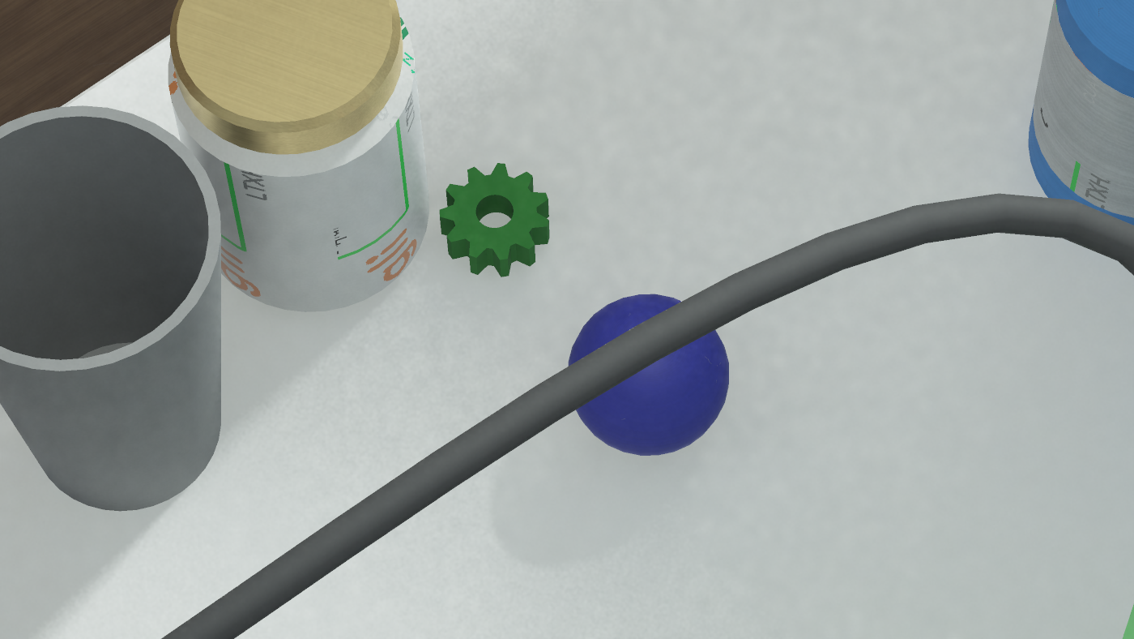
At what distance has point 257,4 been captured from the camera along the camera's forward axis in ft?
3.017

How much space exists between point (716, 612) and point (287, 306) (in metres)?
0.144

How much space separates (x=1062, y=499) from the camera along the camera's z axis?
0.966m

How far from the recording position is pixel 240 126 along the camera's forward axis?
0.906m

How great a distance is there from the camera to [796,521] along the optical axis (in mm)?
964

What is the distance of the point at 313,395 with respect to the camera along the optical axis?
98.3cm

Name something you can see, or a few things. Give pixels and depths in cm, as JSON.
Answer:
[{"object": "cup", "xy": [101, 287], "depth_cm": 96.3}, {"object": "gear", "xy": [499, 239], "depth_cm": 99.2}]

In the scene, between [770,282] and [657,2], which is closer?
[770,282]

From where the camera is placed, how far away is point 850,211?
1.006 m

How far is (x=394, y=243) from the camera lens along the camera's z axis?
975mm

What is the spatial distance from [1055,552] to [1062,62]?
12.9cm

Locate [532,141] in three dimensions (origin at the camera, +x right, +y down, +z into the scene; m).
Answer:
(-0.010, -0.050, 1.017)

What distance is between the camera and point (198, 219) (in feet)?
2.969

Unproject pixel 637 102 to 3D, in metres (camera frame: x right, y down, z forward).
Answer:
(0.020, -0.061, 1.022)

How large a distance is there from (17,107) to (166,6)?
7.8cm

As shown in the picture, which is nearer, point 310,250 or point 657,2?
point 310,250

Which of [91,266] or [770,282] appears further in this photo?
[91,266]

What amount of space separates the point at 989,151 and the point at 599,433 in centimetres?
14.6
